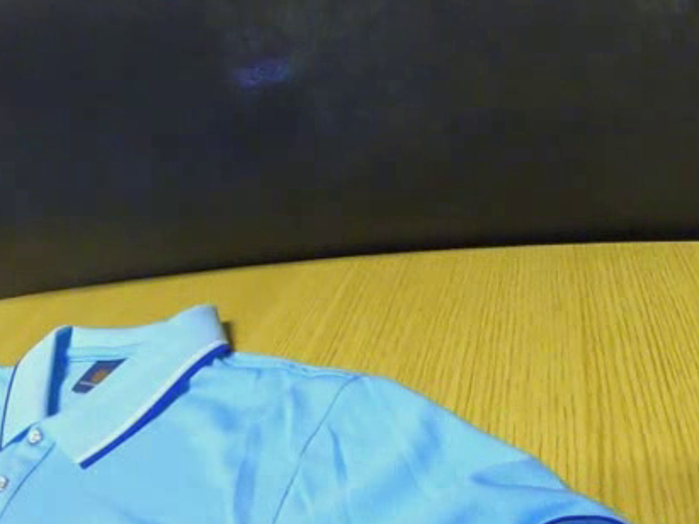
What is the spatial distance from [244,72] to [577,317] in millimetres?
255

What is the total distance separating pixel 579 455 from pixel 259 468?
0.129m

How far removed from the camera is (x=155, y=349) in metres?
0.308

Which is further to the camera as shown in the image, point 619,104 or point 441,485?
point 619,104

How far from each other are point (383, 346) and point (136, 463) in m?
0.138

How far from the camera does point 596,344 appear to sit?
212mm

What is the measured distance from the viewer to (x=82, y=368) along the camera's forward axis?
334 mm

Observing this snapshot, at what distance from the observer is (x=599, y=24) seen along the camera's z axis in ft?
0.852

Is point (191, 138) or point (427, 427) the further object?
point (191, 138)

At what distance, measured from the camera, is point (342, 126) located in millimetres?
328

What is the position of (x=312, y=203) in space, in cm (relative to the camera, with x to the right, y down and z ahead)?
(-2.6, -4.4, 36.0)

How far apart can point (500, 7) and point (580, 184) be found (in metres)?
0.133

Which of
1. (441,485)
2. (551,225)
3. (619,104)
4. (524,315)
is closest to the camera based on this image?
(441,485)

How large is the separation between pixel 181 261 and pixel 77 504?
9.19 inches

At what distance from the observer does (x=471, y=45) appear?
0.285m

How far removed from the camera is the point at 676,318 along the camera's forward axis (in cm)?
21.2

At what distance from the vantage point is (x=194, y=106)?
33.9 cm

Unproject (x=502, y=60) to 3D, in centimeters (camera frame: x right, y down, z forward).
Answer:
(7.8, -13.3, 28.5)

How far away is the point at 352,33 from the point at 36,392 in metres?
0.312

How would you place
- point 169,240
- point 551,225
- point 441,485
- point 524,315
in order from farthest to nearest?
point 169,240 > point 551,225 > point 524,315 > point 441,485

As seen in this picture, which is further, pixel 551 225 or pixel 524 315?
pixel 551 225

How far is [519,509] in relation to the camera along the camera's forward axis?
147mm

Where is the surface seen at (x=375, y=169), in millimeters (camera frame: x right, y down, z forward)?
(14, -66, 338)
